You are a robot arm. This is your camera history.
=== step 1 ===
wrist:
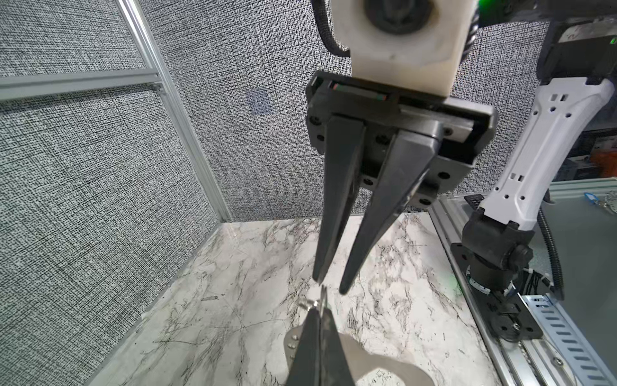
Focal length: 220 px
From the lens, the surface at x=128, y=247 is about 53.6 centimetres away.
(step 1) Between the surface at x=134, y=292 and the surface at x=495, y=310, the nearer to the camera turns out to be the surface at x=495, y=310.
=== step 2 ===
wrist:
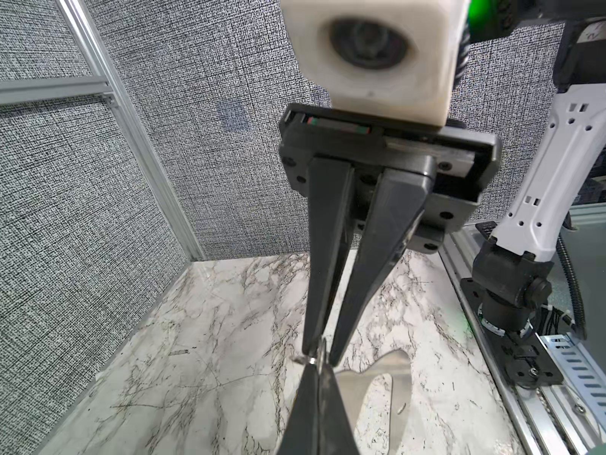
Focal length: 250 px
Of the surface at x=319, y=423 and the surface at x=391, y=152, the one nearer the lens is the surface at x=319, y=423.
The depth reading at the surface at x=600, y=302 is 40.2 centimetres.
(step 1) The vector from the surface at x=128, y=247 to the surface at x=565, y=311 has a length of 90.3 centimetres.
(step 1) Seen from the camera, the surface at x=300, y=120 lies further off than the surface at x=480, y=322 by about 26.6 centimetres.
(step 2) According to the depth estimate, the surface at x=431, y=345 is 41.1 centimetres from the camera.
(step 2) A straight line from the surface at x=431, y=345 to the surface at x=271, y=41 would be 63.0 centimetres long.
